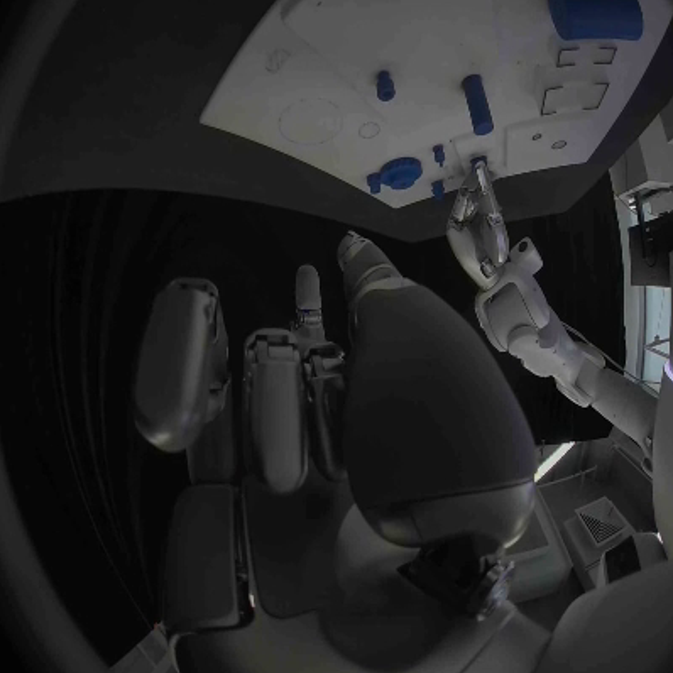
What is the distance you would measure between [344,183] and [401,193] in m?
0.12

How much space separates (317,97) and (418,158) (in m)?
0.17

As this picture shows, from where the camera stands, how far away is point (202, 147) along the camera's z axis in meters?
0.18

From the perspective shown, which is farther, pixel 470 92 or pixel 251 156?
pixel 251 156

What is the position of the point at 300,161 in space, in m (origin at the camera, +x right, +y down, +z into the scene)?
(-0.048, -0.172, 0.245)

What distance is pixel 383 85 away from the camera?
115 millimetres

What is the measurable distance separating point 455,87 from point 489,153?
0.15 meters

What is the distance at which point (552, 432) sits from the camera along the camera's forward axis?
0.87 m

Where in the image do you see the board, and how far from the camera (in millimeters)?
[313, 63], 114 millimeters

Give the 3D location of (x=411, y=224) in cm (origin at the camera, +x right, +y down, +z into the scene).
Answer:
(21.0, -25.3, 58.1)

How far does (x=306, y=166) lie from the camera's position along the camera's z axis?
10.17 inches

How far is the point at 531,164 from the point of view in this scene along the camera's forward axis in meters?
0.23

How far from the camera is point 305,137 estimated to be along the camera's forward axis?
0.20 metres

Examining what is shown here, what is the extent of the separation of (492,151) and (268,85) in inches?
10.89

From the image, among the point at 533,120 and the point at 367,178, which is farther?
the point at 367,178

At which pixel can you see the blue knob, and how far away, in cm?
(394, 175), 26.7 cm

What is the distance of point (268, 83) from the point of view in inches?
4.93

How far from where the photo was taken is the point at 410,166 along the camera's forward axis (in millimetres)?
252

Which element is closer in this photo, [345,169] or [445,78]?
[445,78]
